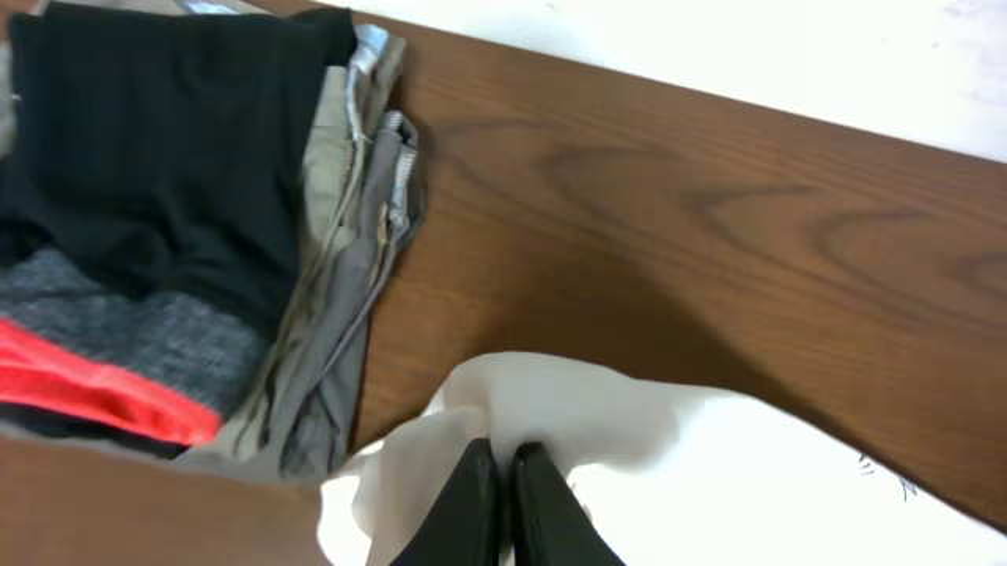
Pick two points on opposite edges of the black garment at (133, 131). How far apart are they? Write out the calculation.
Physical span ≈ 15.4 cm
Edges: (18, 103), (299, 173)
Span in pixels = √((299 - 18)² + (173 - 103)²) = 290 px
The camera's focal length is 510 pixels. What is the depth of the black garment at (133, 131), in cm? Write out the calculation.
Depth = focal length × physical span / span in pixels = 510 × 15.4 / 290 = 27.1 cm
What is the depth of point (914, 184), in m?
0.39
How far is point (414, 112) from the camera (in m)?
0.38
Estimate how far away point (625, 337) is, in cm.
33.5
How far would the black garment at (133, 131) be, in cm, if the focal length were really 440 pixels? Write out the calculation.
Depth = focal length × physical span / span in pixels = 440 × 15.4 / 290 = 23.4 cm
